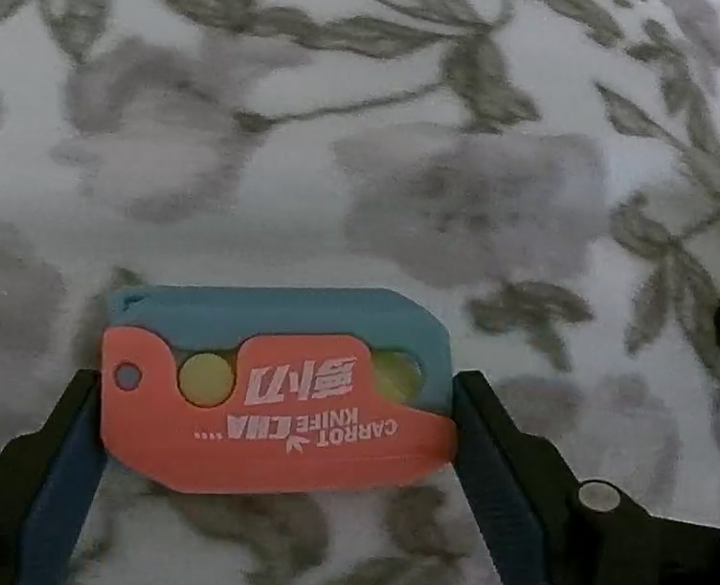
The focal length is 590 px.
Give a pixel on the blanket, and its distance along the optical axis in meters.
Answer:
[182,32], 0.145 meters

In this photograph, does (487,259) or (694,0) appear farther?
(694,0)

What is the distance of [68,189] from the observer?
0.122 m

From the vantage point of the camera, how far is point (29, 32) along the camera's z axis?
0.442 ft

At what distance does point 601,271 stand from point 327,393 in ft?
0.297

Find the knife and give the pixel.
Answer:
(278, 395)

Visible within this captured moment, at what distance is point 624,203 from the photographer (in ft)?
0.528

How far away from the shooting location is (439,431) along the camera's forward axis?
11.6 centimetres

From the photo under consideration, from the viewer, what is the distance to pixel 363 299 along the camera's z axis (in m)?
0.119

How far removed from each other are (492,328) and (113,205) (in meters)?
0.096

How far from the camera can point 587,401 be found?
0.147 meters

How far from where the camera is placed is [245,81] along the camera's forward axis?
14.6 cm

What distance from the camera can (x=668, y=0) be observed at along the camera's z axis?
19.9cm

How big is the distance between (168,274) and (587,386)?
0.110 metres

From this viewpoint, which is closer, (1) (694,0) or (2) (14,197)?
(2) (14,197)

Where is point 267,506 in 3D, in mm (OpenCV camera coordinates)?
(-19, 48, 123)

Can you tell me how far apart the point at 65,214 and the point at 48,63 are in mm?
49

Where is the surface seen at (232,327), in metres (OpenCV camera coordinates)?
(-0.024, 0.007, 0.111)

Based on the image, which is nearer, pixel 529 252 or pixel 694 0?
pixel 529 252
